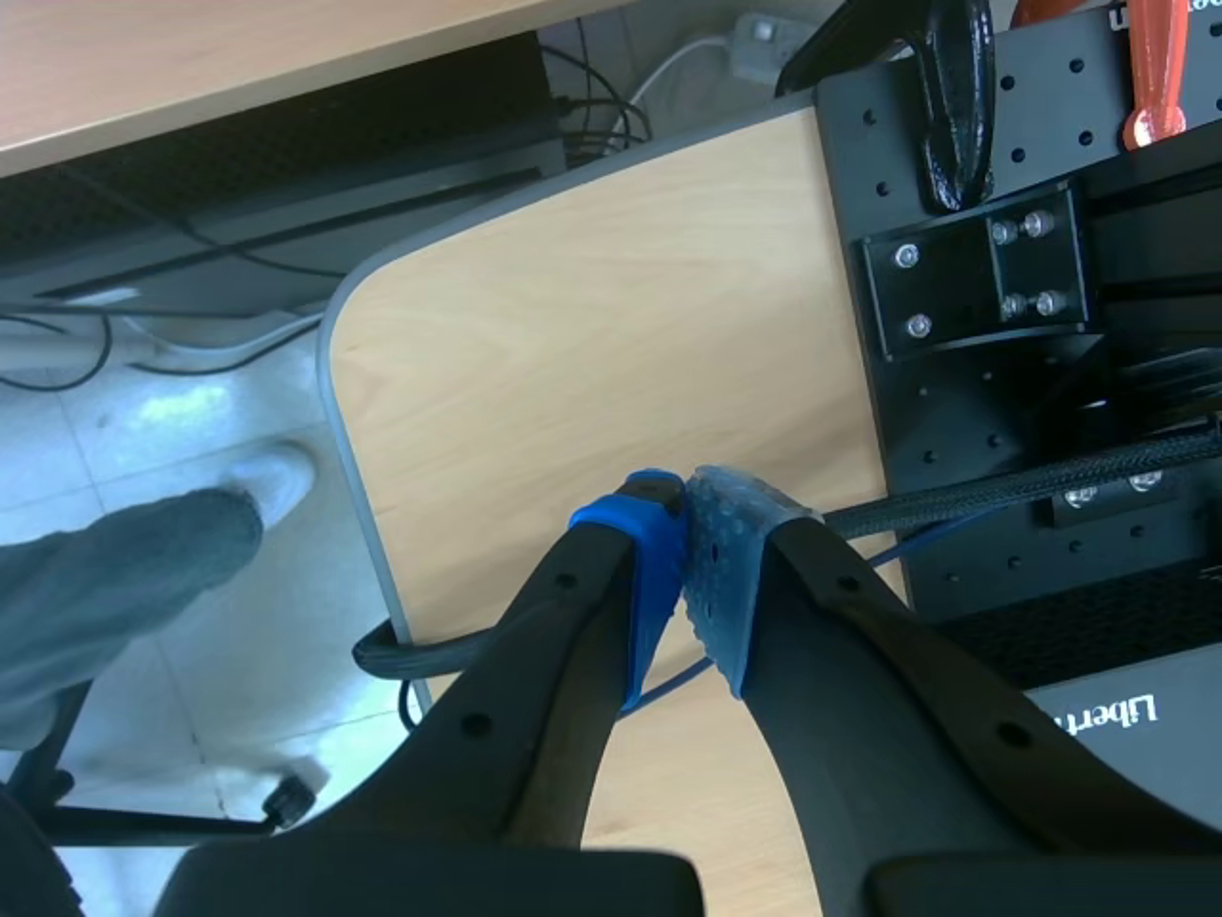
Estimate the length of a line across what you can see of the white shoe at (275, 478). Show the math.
Actual span: about 9.1 cm
Endpoints: (254, 455), (298, 503)
Apparent span = sqrt((298 - 254)^2 + (503 - 455)^2) = 65 px
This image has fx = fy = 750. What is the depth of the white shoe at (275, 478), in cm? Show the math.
Depth = focal length * actual span / apparent span = 750 * 9.1 / 65 = 105.0 cm
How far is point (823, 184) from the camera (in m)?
0.33
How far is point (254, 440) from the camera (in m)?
1.10
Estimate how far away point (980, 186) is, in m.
0.31
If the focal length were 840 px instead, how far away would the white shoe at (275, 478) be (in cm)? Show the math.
Depth = focal length * actual span / apparent span = 840 * 9.1 / 65 = 117.6 cm
